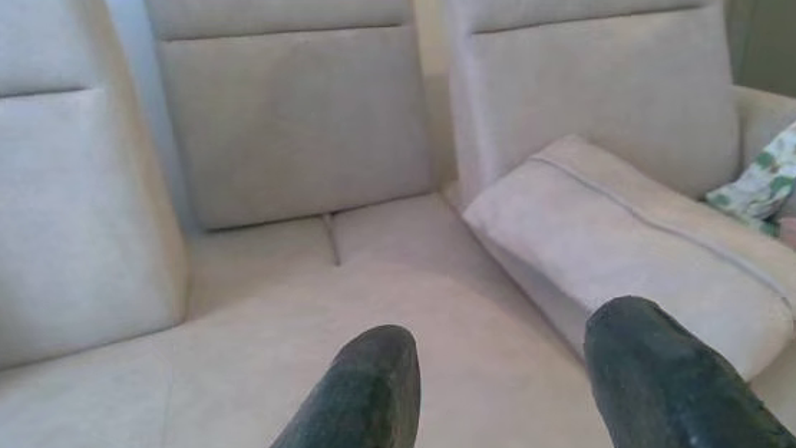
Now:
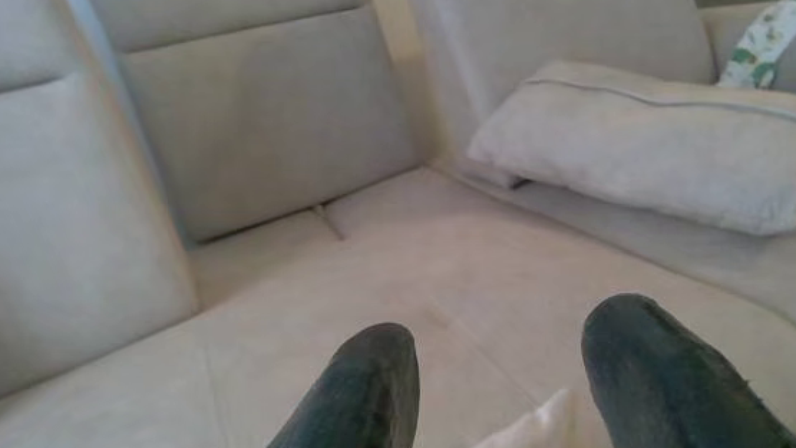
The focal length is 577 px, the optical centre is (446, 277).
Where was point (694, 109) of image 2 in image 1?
[679, 241]
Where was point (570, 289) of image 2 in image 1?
[511, 398]
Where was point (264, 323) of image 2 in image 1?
[232, 357]
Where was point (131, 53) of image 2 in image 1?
[170, 42]
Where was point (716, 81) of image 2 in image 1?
[736, 178]
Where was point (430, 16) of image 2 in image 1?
[458, 68]
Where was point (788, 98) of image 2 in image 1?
[771, 249]
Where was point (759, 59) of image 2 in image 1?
[780, 171]
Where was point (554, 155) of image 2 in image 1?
[539, 247]
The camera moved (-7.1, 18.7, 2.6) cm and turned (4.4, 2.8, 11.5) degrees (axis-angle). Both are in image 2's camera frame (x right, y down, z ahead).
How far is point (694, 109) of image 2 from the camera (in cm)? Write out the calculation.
Match in image 1: (679, 241)
Lens distortion: small
With the camera's turn undone = (679, 241) rotated by (-4.4, -2.8, -11.5) degrees = (639, 243)
Shift in y = 243 − 109 = 134 px
Pixels from centre = 243 − 277 = -34 px
Depth = (focal length × move down − pixels from centre × move ahead) / shift = (577 × 18.7 − (-34) × 2.6) / 134 = (10789.9 − (-88.4)) / 134 = 10878.3 / 134 = 81.2 cm
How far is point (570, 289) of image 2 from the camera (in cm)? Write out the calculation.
Match in image 1: (511, 398)
Lens distortion: small
With the camera's turn undone = (511, 398) rotated by (-4.4, -2.8, -11.5) degrees = (511, 431)
Shift in y = 431 − 289 = 142 px
Pixels from centre = 431 − 277 = 154 px
Depth = (focal length × move down − pixels from centre × move ahead) / shift = (577 × 18.7 − 154 × 2.6) / 142 = (10789.9 − 400.4) / 142 = 10389.5 / 142 = 73.2 cm
